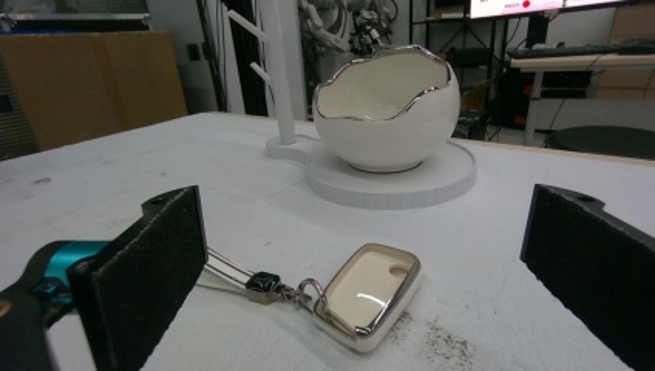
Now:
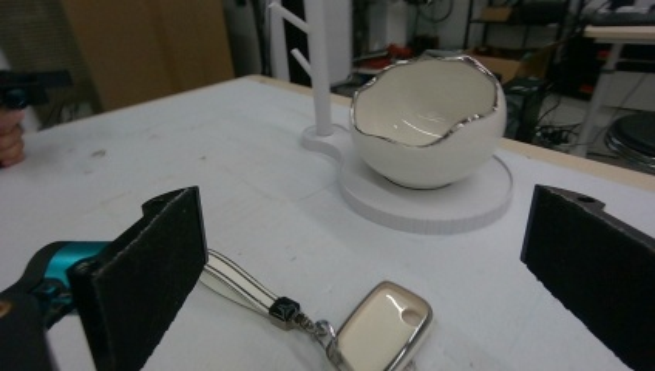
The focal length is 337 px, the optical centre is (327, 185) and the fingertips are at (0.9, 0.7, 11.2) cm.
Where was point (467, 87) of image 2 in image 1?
[419, 72]
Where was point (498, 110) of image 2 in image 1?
[452, 84]
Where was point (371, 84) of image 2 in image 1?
[331, 81]
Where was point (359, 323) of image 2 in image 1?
[345, 282]
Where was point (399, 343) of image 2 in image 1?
[389, 294]
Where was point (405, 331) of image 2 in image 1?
[394, 283]
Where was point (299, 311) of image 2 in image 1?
[279, 282]
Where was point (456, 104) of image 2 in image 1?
[410, 90]
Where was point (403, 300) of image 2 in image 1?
[388, 258]
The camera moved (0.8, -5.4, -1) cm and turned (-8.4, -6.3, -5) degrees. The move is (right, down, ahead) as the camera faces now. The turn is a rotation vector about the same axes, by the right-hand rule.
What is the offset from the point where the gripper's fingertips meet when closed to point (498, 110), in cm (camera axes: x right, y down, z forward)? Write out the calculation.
Same point in image 1: (452, 84)
Lens distortion: small
With the camera's turn undone = (452, 84) rotated by (8.4, 6.3, 5) degrees = (517, 35)
Parallax in y = 35 - 110 = -75 px
Pixels from centre = 35 - 185 = -150 px
Depth = (focal length · move down - pixels from centre · move ahead) / parallax = (337 · (-5.4) - (-150) · (-1)) / (-75) = (-1819.8 - 150) / (-75) = -1969.8 / (-75) = 26.3 cm
Right of the camera ≈ 13.5 cm
Down from the camera ≈ -5.9 cm
Offset = (right, down, depth) - fingertips = (13.5, -5.9, 26.3) - (0.9, 0.7, 11.2) = (12.6, -6.6, 15.1) cm
Is that point where the fingertips would close? no
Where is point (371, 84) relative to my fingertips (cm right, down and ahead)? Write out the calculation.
Same point in image 1: (331, 81)
Lens distortion: small
With the camera's turn undone = (331, 81) rotated by (8.4, 6.3, 5) degrees = (382, 25)
Parallax in y = 25 - 84 = -59 px
Pixels from centre = 25 - 185 = -160 px
Depth = (focal length · move down - pixels from centre · move ahead) / parallax = (337 · (-5.4) - (-160) · (-1)) / (-59) = (-1819.8 - 160) / (-59) = -1979.8 / (-59) = 33.6 cm
Right of the camera = (x - centre x) · depth / focal length = (371 - 327) · 33.6 / 337 = 4.4 cm
Down from the camera = (y - centre y) · depth / focal length = (84 - 185) · 33.6 / 337 = -10.1 cm
Offset = (right, down, depth) - fingertips = (4.4, -10.1, 33.6) - (0.9, 0.7, 11.2) = (3.5, -10.8, 22.4) cm
Is that point where the fingertips would close? no
